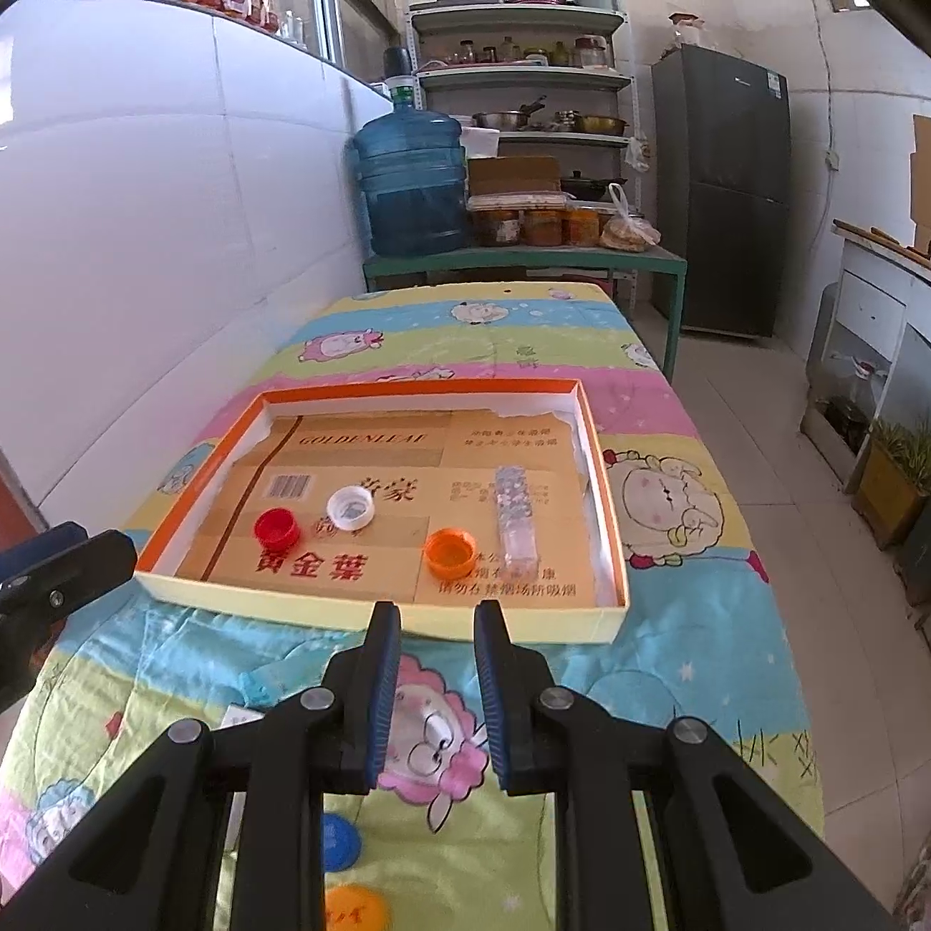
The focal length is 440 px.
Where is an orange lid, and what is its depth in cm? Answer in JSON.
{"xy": [451, 551], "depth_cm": 26.7}
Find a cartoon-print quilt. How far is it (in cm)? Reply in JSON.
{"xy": [455, 854], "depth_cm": 14.3}
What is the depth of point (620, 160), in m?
1.55
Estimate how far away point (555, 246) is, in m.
0.96
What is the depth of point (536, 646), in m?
0.22
